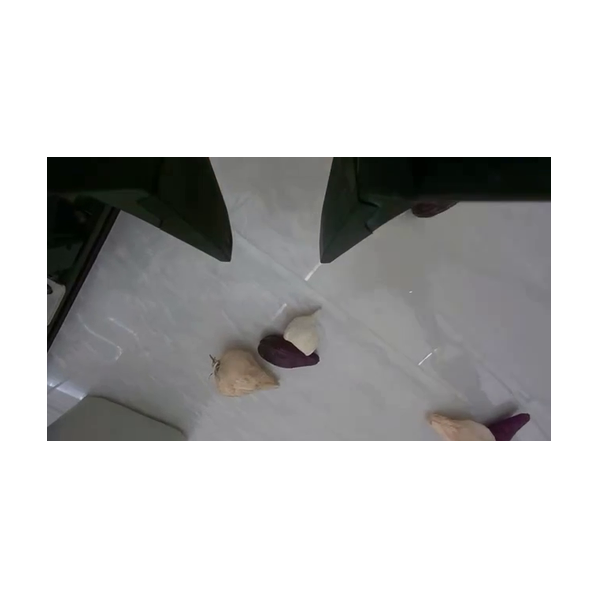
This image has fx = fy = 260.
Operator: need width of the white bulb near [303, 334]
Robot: 2.9cm
